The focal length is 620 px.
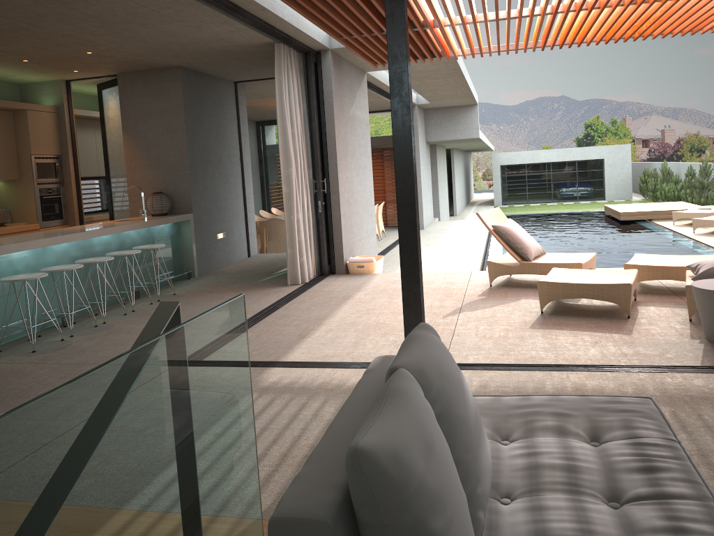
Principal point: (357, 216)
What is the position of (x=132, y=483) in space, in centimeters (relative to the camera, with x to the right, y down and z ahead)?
(-51, 60, 140)

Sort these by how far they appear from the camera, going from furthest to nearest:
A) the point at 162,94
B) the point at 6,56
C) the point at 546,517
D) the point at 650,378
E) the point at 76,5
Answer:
the point at 162,94, the point at 6,56, the point at 76,5, the point at 650,378, the point at 546,517

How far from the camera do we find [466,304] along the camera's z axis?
6029 millimetres

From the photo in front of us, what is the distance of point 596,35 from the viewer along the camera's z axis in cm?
783

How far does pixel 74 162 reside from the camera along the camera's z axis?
916 centimetres

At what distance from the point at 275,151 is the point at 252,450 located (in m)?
16.2

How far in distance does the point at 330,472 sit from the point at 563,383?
282cm

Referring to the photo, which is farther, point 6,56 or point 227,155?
point 227,155

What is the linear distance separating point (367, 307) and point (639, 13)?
4.15 meters

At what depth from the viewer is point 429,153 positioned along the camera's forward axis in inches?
714

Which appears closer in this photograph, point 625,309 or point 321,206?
point 625,309

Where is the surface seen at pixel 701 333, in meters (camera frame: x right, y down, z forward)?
(2.57, 0.87, 4.60)

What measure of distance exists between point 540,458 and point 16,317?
17.4ft

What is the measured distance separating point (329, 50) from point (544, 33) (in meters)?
2.69

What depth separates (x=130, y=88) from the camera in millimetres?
8743

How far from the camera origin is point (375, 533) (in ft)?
3.61

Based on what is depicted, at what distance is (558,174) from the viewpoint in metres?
31.8

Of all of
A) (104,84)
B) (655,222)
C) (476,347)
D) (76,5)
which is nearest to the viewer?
(476,347)

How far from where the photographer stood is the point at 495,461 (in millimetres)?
2000

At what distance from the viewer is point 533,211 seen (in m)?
27.6

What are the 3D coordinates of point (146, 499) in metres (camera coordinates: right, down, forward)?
(-0.49, 0.66, 1.44)

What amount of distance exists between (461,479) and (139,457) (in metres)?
0.79
